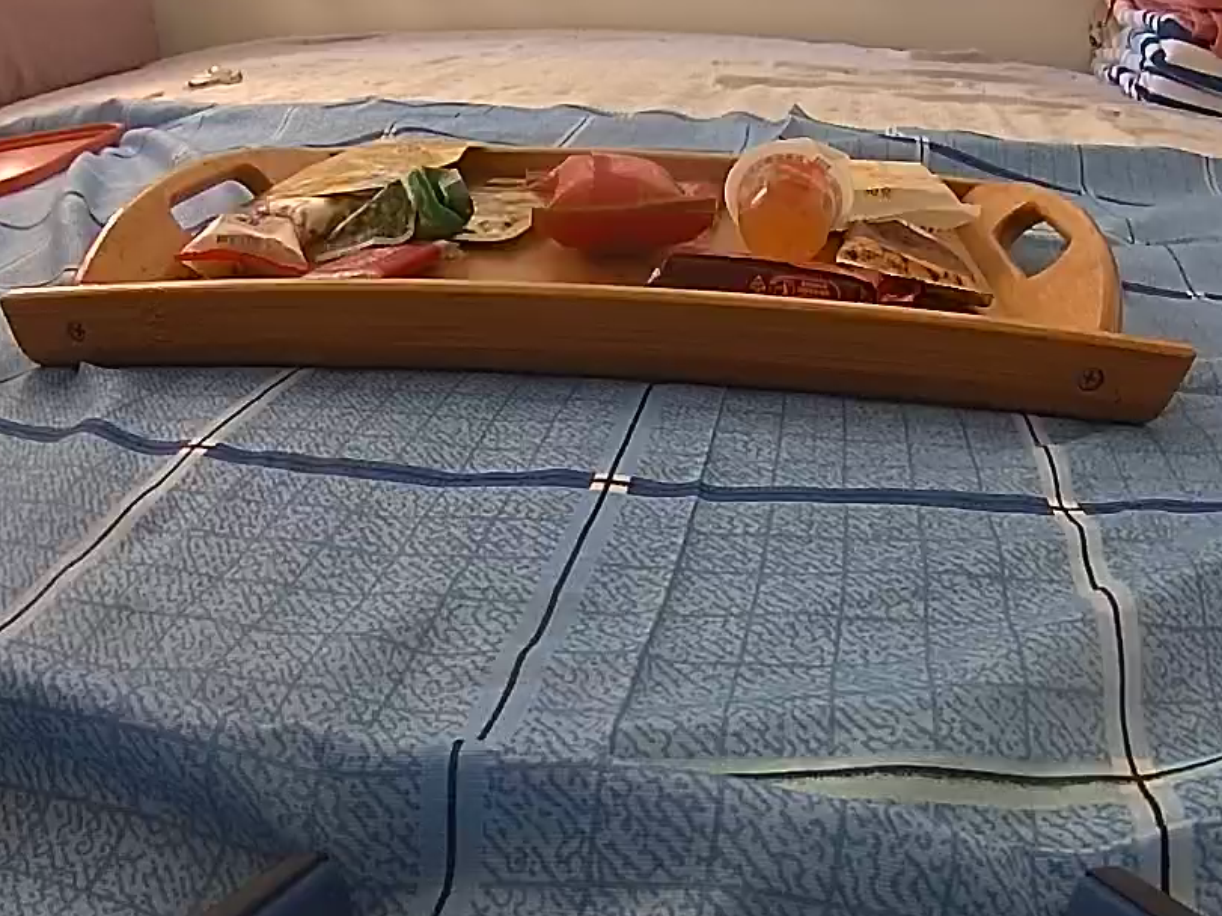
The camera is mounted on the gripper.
(1) To line the red pouch up horizontally with the green packet at (412, 207) in the image, which way should it slide, right or left?
1. left
2. right
Solution: 1
(2) If this photo were turned upside down, would the red pouch show up to the right or left of the green packet at (412, 207)?
1. left
2. right
Solution: 1
